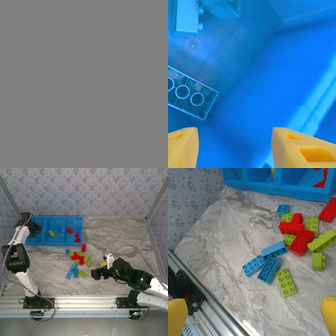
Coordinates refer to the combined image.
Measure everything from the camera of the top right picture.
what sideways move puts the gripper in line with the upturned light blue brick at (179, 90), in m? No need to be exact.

About 0.05 m left.

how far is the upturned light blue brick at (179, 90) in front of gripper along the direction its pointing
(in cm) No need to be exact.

It's 9 cm.

